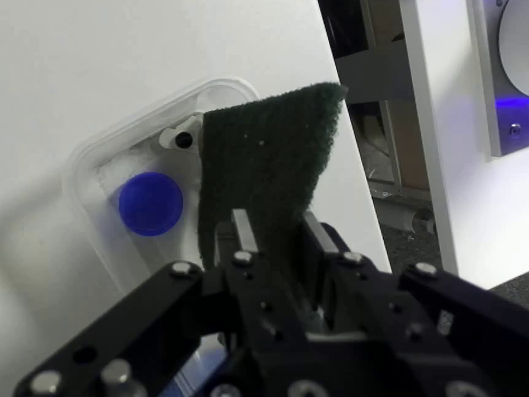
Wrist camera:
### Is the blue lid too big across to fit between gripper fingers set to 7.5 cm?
No.

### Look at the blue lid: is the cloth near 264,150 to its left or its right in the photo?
Right.

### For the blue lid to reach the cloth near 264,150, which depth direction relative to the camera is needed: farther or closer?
Closer.

